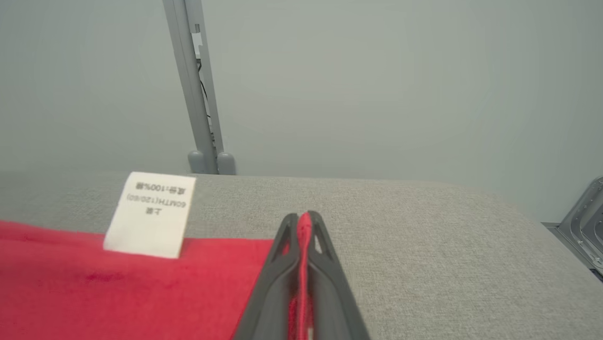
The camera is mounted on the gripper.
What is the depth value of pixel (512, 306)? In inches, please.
7.1
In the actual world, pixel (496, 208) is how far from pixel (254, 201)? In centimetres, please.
27.1
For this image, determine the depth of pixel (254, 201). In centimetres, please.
27.5
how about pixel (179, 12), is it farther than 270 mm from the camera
yes
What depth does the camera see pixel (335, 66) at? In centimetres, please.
52.5
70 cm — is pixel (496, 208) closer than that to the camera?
yes
